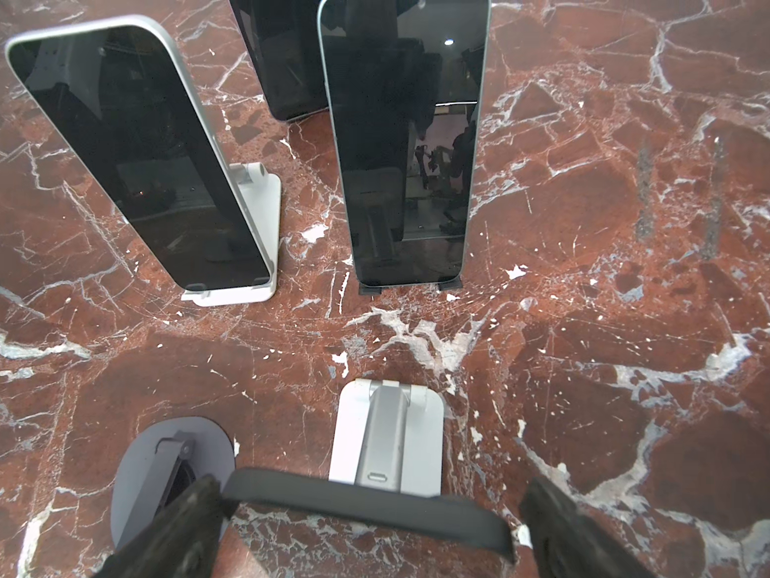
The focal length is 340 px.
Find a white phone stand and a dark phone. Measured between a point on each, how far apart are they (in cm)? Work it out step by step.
White phone stand: pixel (388, 428), depth ≈ 17.8 cm
Dark phone: pixel (101, 77), depth ≈ 14.6 cm
Offset in the image plane ≈ 20.0 cm
Depth offset = 17.8 - 14.6 = 3.2 cm
Straight-line distance = √(offset in the image plane² + depth offset²) = √(20.0² + 3.2²) = 20.3 cm
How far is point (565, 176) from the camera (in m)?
0.267
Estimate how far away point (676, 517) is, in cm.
18.5
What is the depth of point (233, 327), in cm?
25.3
